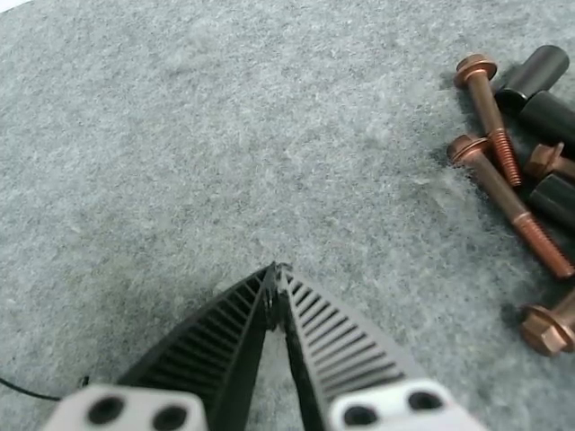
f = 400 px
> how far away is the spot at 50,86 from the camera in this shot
Approx. 320 mm.
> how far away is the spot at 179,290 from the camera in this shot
Approx. 205 mm.
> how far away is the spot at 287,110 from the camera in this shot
Approx. 242 mm.
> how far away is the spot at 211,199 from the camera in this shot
Approx. 226 mm.
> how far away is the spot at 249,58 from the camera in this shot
Approx. 273 mm.
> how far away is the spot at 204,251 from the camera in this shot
Approx. 212 mm.
